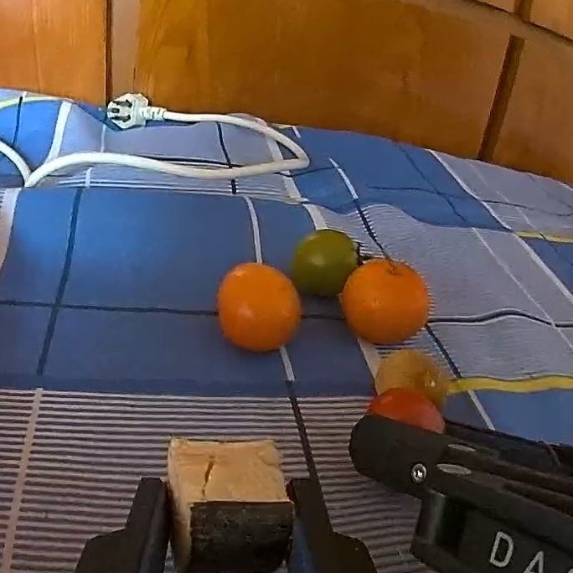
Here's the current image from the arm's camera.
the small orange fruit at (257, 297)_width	33 mm
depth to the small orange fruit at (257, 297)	197 mm
